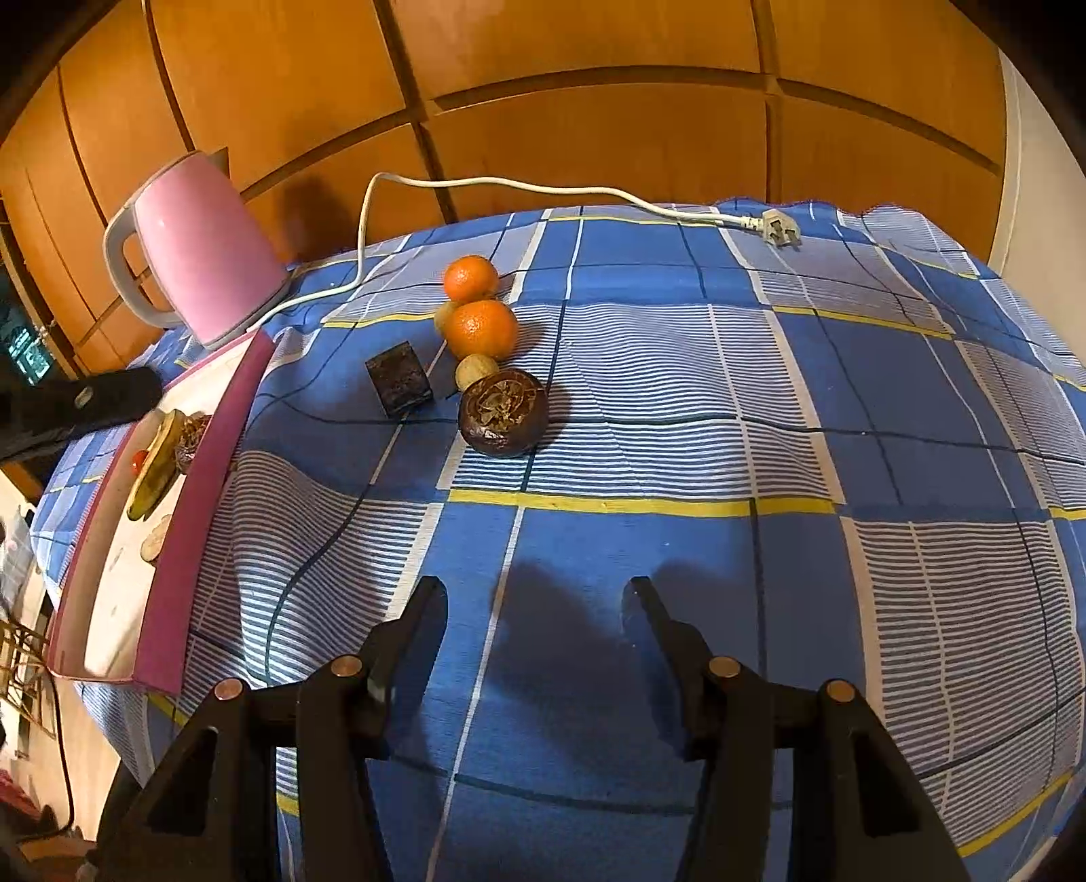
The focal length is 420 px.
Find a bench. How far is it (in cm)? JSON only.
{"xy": [679, 557], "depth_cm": 14.2}
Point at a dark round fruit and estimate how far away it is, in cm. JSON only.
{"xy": [503, 411], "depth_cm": 17.7}
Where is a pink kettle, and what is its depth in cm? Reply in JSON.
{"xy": [204, 272], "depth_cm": 30.9}
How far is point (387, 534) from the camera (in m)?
0.171
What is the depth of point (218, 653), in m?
0.140
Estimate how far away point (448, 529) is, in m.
0.167
